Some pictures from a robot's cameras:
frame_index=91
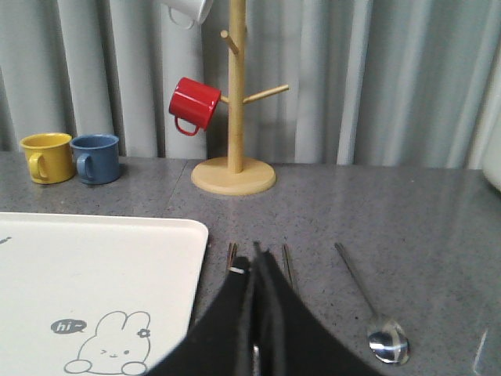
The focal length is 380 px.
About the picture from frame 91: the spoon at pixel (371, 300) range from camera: 405 millimeters
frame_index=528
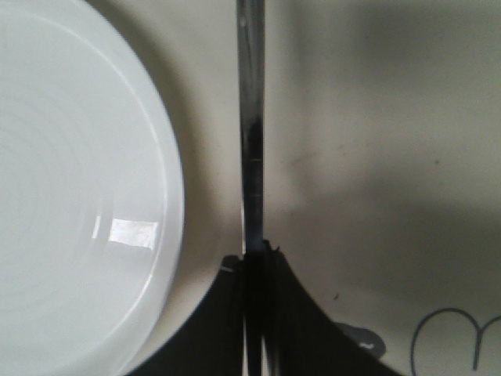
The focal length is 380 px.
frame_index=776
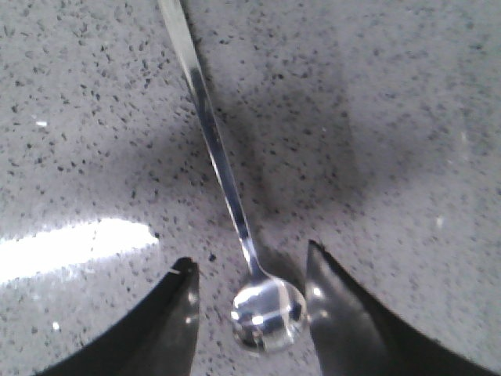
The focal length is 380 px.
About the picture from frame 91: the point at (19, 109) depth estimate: 731 millimeters
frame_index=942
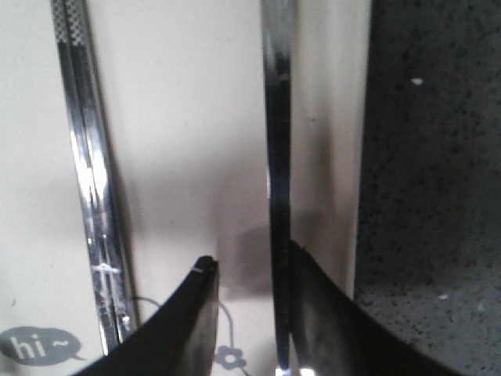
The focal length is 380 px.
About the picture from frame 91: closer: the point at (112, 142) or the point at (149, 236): The point at (149, 236)
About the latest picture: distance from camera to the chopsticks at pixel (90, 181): 123 millimeters
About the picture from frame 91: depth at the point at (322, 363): 63 millimeters
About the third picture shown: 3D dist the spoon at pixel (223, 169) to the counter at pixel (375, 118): 75 millimeters
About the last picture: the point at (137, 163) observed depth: 122 millimeters
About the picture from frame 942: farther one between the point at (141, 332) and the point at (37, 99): The point at (37, 99)
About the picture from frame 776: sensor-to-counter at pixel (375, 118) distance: 180 millimeters
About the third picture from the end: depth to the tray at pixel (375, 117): 149 millimeters
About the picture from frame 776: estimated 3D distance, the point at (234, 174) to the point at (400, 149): 80 millimeters
